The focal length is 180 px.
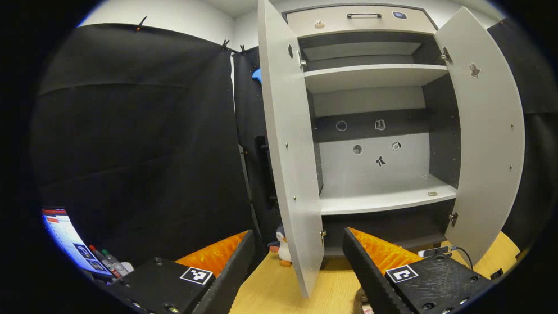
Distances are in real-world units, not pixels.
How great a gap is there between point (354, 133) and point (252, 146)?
56.4cm

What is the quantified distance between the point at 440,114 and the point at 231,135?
1.008 meters

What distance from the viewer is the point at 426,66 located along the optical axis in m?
0.299

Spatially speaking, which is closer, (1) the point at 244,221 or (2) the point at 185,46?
(2) the point at 185,46

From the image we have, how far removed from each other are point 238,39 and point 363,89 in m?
0.953

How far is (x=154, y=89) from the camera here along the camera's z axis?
598 mm

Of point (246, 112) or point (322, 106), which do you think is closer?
point (322, 106)

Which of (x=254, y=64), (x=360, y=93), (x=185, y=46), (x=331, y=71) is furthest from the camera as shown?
(x=254, y=64)

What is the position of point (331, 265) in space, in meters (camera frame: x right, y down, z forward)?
(0.150, 0.381, 0.439)

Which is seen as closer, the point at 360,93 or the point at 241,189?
the point at 360,93

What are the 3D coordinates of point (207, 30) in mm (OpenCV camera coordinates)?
(-478, -868, 779)

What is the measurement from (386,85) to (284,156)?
1.670 feet

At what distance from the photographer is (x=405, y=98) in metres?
0.487

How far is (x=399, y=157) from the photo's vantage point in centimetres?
53.7

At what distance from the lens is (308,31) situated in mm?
393

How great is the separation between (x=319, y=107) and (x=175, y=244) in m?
0.920

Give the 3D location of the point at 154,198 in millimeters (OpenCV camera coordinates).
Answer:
(-537, 199, 613)

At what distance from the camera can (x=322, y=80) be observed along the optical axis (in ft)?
1.468

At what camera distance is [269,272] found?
474 millimetres

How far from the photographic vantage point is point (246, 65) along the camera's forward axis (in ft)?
2.974

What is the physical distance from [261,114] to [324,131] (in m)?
0.438

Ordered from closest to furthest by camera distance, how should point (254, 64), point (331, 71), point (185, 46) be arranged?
point (331, 71), point (185, 46), point (254, 64)

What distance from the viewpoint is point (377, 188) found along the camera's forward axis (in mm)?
538
